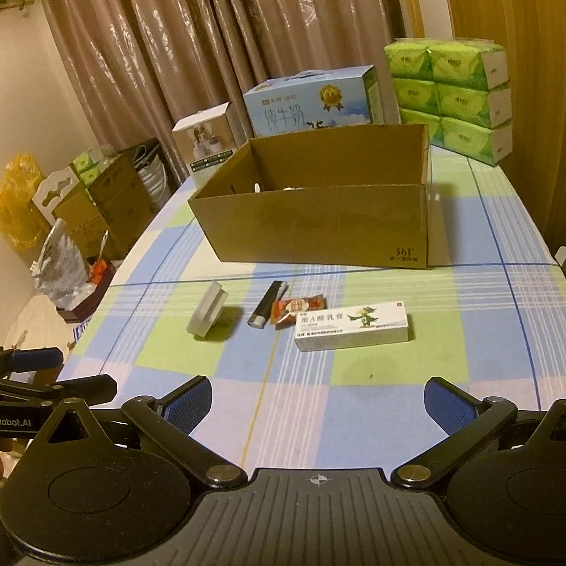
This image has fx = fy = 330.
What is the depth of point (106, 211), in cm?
110.2
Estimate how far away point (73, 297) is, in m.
1.001
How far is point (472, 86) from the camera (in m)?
0.463
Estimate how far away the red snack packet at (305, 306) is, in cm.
42.4
